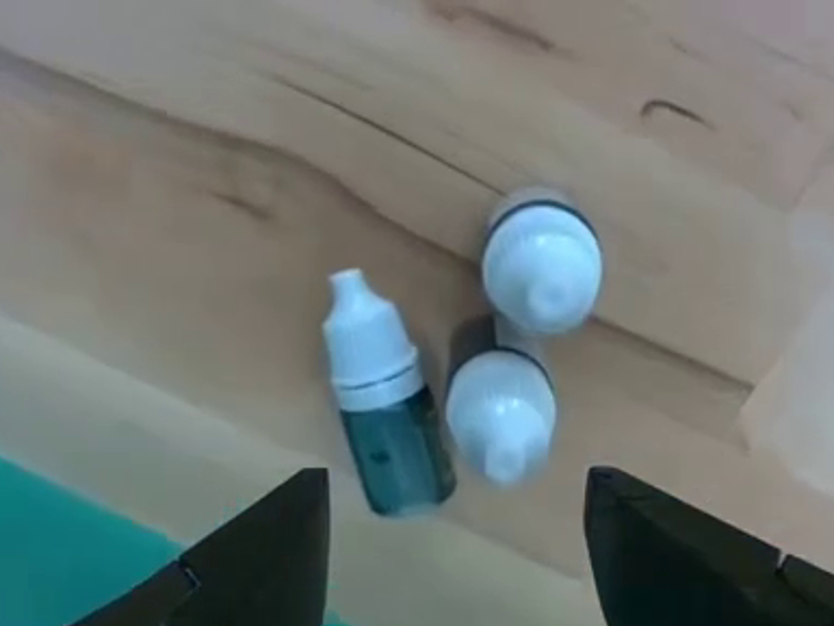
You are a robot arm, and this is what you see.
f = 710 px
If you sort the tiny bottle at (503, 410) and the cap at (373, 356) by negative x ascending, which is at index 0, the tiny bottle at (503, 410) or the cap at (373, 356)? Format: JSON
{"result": "the tiny bottle"}
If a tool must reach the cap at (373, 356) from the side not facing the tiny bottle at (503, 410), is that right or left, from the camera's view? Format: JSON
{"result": "left"}
